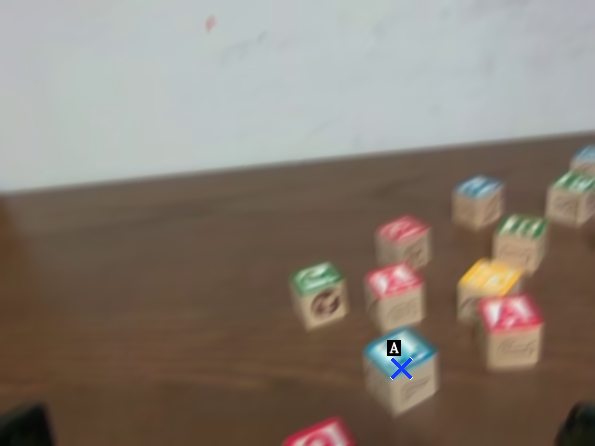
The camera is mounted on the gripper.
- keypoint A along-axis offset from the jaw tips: 0.156 meters.
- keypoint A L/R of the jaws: Right.
